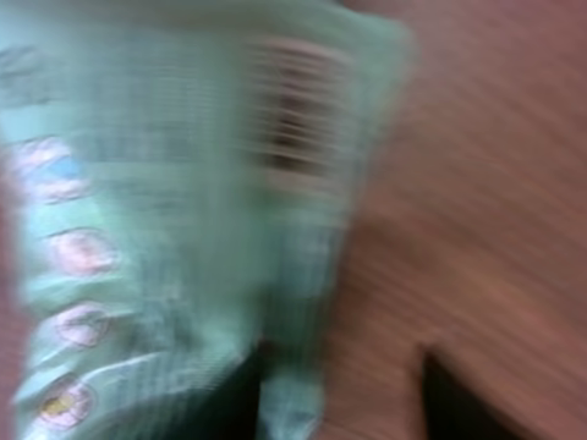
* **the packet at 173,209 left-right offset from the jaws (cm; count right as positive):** -4.3
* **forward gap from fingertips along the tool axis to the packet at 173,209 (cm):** 2.2
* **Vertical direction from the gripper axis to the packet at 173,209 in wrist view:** up
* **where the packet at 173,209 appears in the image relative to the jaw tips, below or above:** above
